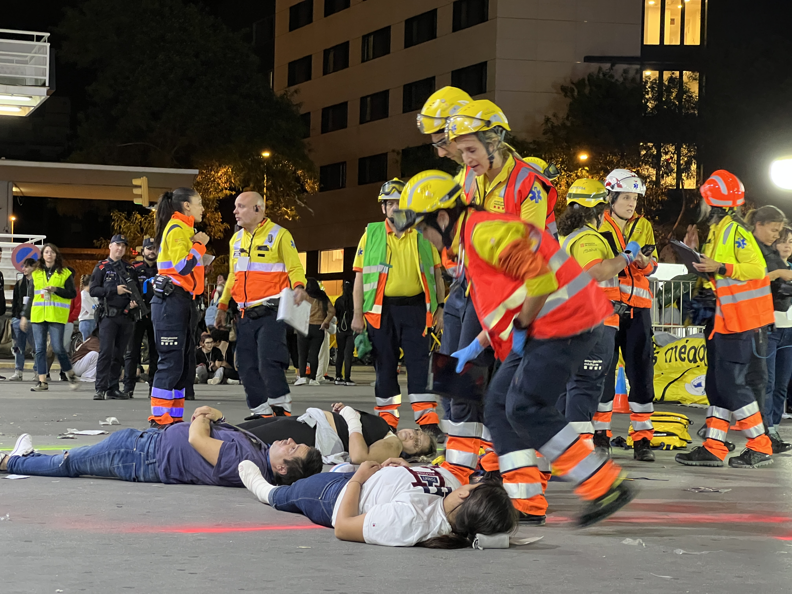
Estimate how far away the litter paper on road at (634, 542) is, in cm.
477.0
